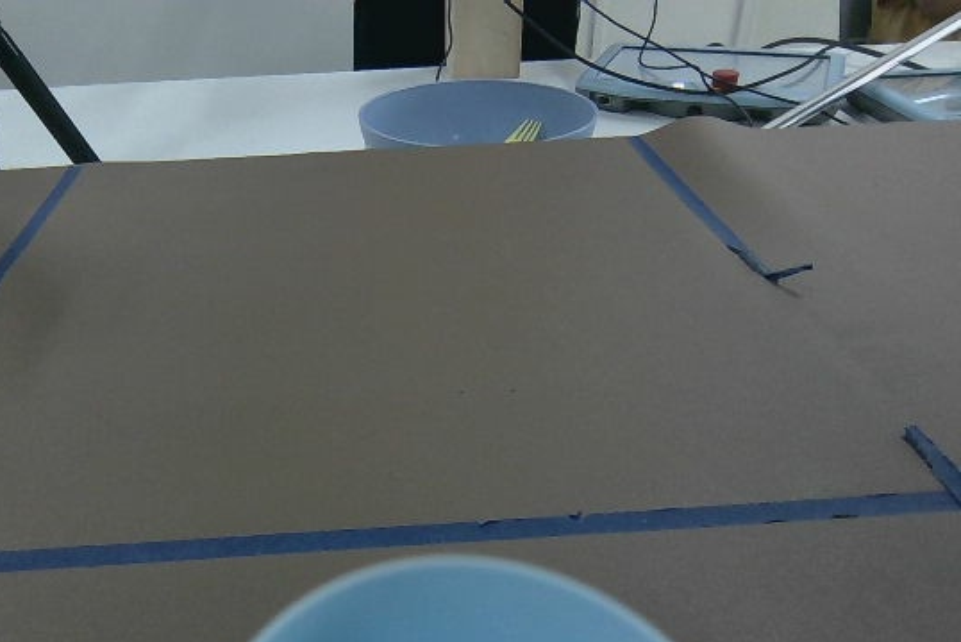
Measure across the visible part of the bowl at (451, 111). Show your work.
Physical size ~ 19.7 cm
Edges: (359, 116), (595, 108)
Apparent size = sqrt((595 - 359)**2 + (116 - 108)**2) = 236 px
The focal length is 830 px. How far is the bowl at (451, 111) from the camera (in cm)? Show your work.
Distance from the camera = focal length * physical size / apparent size = 830 * 19.7 / 236 = 69.3 cm
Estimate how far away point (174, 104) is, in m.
1.085
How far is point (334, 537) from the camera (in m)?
0.278
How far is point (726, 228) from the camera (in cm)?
46.7
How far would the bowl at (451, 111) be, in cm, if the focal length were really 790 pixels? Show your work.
Distance from the camera = focal length * physical size / apparent size = 790 * 19.7 / 236 = 65.9 cm
